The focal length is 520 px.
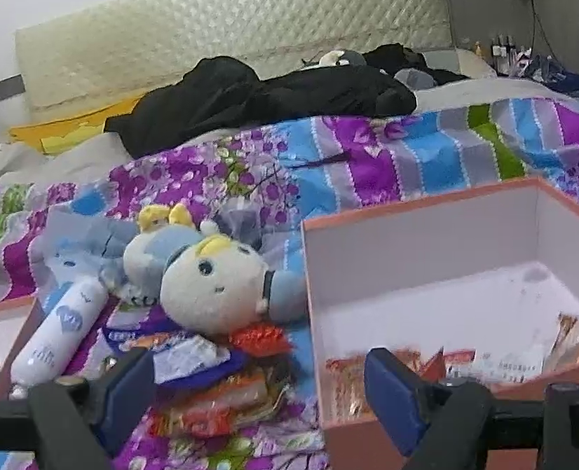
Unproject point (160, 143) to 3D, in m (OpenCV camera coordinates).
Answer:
(-0.287, -0.207, 1.131)

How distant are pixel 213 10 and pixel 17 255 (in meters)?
1.49

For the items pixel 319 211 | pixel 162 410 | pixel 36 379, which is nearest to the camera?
pixel 162 410

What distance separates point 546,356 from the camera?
1.541ft

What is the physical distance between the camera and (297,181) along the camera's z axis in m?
0.86

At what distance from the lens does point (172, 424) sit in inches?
18.17

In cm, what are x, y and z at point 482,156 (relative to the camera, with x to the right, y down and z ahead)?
(33.7, -13.6, 85.4)

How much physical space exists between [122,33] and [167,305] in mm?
1723

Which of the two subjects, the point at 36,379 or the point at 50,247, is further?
the point at 50,247

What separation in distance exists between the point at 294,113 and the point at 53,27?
148.9cm

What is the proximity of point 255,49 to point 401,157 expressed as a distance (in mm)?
1368

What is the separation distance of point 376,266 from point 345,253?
43 millimetres

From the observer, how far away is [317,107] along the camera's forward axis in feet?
3.47

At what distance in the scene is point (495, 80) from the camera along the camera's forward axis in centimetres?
128.8

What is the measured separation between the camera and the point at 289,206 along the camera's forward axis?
0.85m

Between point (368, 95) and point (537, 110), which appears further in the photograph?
point (368, 95)

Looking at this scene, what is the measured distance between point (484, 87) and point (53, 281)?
1.09 meters

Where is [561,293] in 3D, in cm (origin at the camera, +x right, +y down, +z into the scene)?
(32.7, 7.0, 56.1)

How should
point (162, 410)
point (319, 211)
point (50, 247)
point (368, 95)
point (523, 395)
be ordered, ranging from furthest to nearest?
point (368, 95)
point (319, 211)
point (50, 247)
point (162, 410)
point (523, 395)

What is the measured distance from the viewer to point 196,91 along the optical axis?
1.20m

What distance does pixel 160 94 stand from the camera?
122.2 centimetres

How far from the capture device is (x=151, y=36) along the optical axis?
197.2 cm

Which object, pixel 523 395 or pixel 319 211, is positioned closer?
pixel 523 395
